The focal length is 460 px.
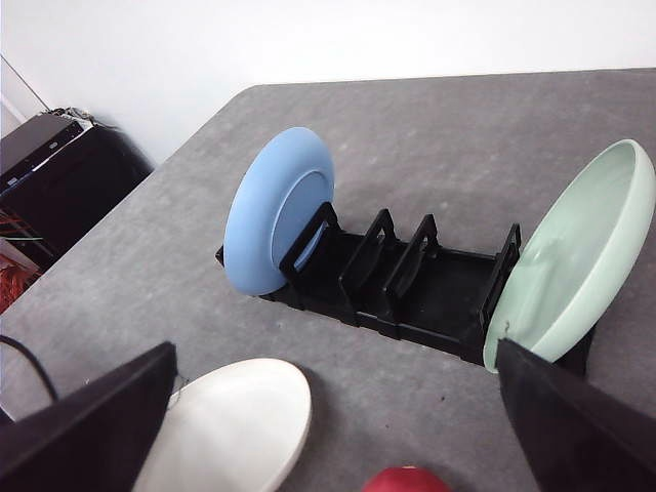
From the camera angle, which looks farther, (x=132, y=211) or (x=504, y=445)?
(x=132, y=211)

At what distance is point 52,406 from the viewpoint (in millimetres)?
87

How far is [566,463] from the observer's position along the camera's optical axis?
3.56 inches

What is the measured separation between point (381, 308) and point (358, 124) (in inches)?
16.14

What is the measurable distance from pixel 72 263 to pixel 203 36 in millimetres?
577

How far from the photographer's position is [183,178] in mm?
900

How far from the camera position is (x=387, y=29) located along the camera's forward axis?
79.1cm

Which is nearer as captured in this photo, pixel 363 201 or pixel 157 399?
pixel 157 399

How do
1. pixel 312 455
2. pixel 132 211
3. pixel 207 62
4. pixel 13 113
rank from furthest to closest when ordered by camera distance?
pixel 13 113 > pixel 207 62 > pixel 132 211 > pixel 312 455

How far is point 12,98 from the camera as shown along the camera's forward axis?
79.85 inches

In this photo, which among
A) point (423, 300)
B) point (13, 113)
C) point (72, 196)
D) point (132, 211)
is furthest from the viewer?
point (13, 113)

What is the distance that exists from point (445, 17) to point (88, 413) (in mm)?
773

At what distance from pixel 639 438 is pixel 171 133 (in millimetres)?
1583

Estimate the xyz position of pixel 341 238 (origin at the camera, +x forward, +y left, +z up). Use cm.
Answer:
(59.0, -0.6, 0.8)

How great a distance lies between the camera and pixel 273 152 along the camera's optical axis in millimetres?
451

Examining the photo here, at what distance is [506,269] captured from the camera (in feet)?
1.44

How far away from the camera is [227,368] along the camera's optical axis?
51.4cm

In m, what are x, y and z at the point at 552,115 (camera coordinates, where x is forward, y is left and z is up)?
(0.624, -0.289, 0.174)

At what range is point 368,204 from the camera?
0.64 metres

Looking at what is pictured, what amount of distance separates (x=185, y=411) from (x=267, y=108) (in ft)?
2.20

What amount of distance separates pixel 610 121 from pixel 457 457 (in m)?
0.45

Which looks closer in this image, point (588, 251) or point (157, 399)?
point (157, 399)

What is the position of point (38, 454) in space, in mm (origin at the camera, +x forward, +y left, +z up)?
(73, 47, -33)
